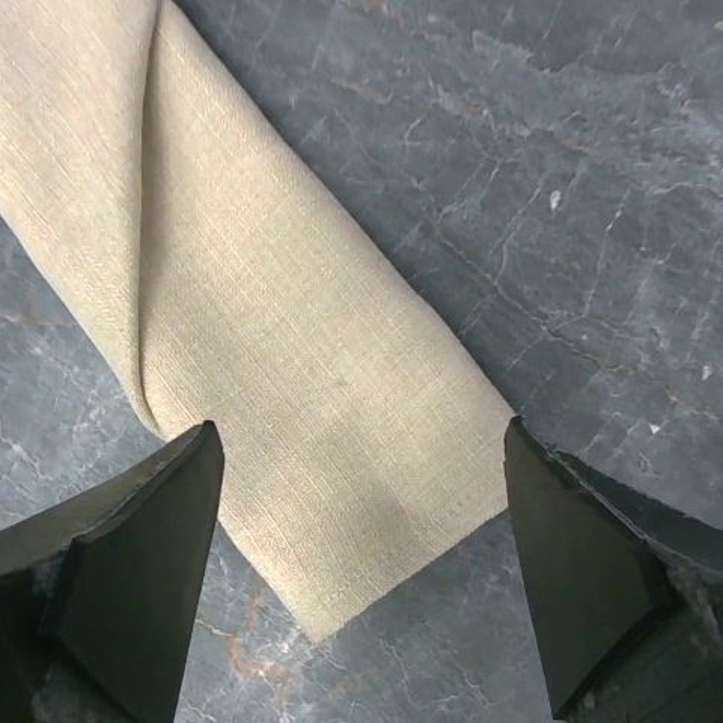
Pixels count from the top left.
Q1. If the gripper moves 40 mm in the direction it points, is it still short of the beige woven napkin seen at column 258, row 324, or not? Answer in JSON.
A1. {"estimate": true}

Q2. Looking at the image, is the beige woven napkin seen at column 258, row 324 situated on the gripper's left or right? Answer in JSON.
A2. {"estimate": "left"}

